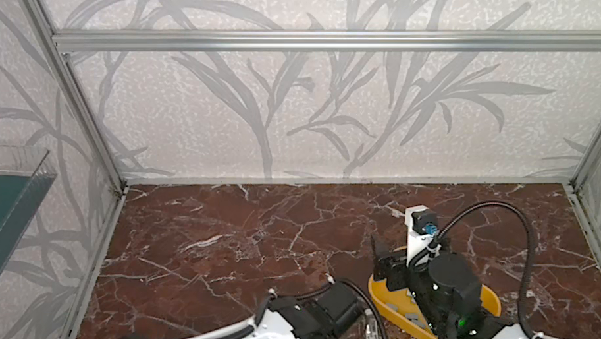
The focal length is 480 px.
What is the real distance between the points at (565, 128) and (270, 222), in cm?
74.6
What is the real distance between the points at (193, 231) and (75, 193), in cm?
27.3
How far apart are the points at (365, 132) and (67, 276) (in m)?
0.749
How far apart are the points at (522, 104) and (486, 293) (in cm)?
46.1
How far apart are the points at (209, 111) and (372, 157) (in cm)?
41.1
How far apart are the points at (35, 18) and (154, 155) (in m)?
0.395
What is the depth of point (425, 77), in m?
1.060
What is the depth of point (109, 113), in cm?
110.8
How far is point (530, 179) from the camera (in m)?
1.278
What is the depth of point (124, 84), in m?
1.058
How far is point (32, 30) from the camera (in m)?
0.917
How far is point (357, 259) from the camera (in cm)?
109.0
